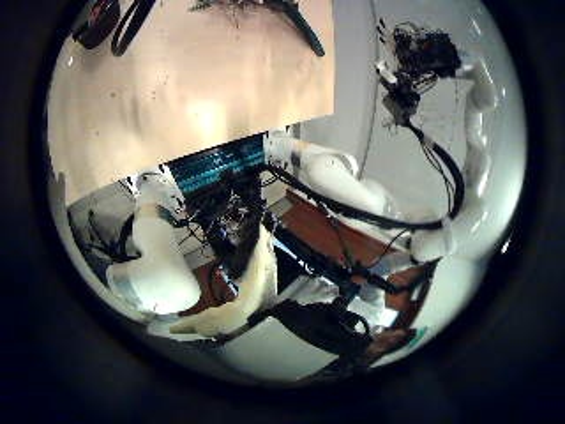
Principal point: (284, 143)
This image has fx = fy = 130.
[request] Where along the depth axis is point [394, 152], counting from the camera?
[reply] 85.3 centimeters.
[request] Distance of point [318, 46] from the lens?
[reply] 47.0 centimeters.
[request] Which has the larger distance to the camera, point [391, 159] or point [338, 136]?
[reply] Point [338, 136].
